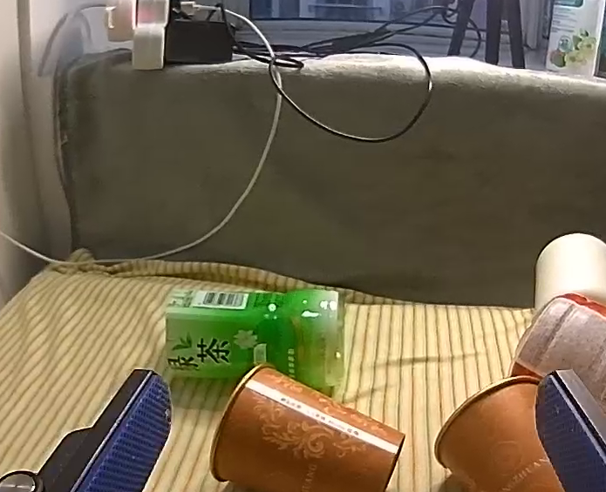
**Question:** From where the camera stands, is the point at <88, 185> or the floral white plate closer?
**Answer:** I can't see the floral white plate here.

**Question:** At which pixel can you see a grey padded ledge, and how far away, in centimetres?
**Answer:** <452, 175>, 47 centimeters

